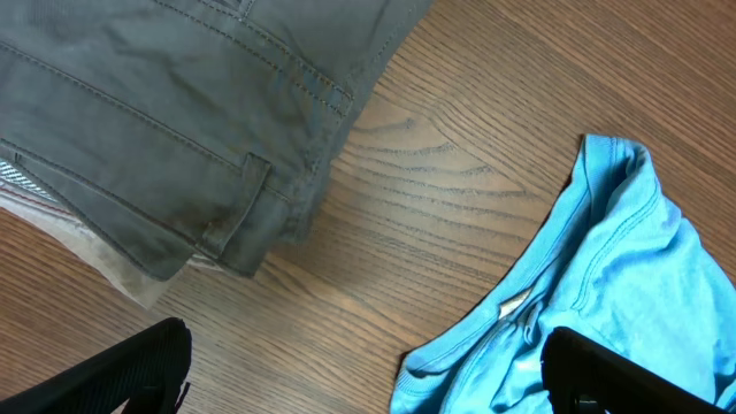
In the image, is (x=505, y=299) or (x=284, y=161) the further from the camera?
(x=505, y=299)

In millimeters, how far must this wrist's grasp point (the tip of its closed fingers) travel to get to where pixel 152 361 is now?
48

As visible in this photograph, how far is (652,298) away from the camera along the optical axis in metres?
0.26

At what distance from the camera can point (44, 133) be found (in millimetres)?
155

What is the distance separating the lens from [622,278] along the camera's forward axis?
0.26 metres

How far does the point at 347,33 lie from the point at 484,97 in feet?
0.40

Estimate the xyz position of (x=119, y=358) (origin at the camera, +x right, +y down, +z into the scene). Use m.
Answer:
(-0.047, 0.028, 0.070)

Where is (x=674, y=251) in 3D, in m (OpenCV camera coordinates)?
(0.212, 0.030, 0.257)

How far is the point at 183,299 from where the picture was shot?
241 millimetres

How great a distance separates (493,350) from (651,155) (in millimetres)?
180

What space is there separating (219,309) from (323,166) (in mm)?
131

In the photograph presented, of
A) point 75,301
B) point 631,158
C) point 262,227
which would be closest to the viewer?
point 262,227

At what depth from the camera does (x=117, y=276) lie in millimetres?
208

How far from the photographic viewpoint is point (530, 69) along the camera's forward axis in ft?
0.81

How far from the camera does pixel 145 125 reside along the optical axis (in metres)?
0.15

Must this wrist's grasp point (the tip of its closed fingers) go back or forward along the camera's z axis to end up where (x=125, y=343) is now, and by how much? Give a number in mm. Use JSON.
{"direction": "back", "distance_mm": 19}

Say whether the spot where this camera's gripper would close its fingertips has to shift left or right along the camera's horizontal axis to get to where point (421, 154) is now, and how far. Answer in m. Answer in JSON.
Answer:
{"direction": "right", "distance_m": 0.035}

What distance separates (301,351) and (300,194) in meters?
0.14

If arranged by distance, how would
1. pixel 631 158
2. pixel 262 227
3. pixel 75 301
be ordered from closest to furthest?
pixel 262 227 < pixel 75 301 < pixel 631 158

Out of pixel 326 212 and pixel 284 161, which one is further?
pixel 326 212

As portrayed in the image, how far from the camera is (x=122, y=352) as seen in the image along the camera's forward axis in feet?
0.23

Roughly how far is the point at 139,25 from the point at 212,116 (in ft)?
0.15

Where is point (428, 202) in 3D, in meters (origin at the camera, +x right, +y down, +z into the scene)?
(0.040, -0.003, 0.252)

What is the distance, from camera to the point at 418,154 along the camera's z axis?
247mm

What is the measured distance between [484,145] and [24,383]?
0.34m

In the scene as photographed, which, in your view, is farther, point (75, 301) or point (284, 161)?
point (75, 301)

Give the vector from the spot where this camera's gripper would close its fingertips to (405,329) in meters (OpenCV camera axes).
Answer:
(0.026, 0.051, 0.166)
